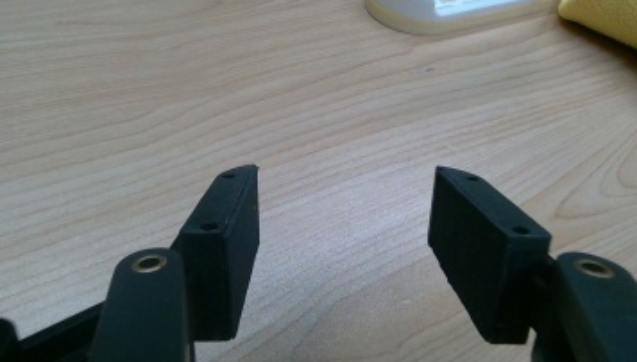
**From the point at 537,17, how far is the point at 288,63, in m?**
0.204 metres.

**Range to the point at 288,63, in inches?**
8.6 inches.

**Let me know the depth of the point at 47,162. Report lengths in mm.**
157 millimetres.

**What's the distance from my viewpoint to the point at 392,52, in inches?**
9.4 inches.

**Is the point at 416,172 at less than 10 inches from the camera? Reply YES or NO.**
YES.

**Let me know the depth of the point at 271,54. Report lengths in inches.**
8.7 inches.

